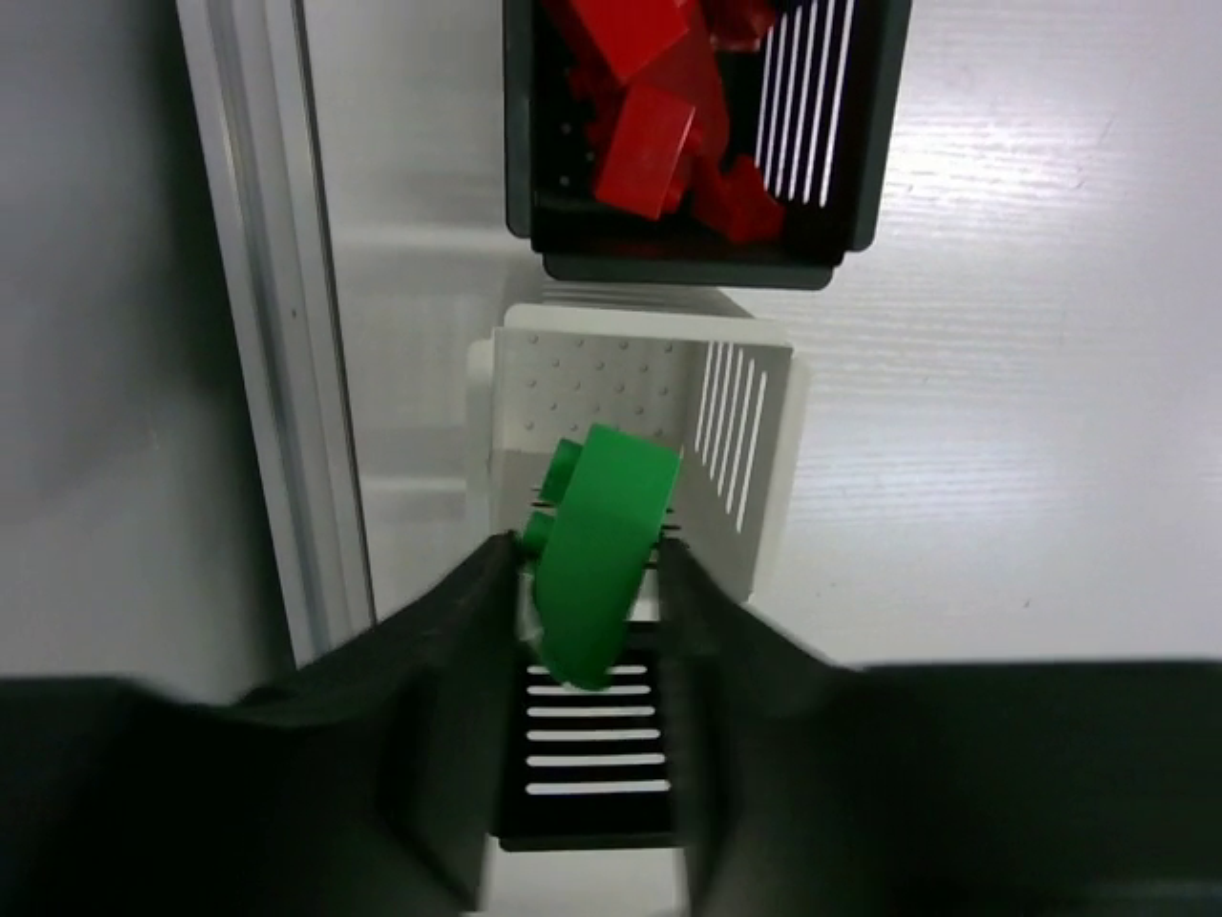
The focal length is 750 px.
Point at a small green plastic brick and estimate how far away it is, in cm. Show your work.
Location: (608, 486)
Opposite edges: (547, 666), (624, 434)
Size in the image = sqrt((624 - 547)^2 + (666 - 434)^2) = 244 px
Physical size ≈ 4.6 cm
Distance = focal length * physical size / size in the image = 750 * 4.6 / 244 = 14.1 cm
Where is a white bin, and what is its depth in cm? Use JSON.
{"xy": [673, 367], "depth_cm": 29.0}
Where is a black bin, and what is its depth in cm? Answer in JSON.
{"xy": [812, 100], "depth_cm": 19.5}
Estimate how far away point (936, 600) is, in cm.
34.9
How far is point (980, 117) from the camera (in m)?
0.27
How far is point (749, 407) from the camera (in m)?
0.22
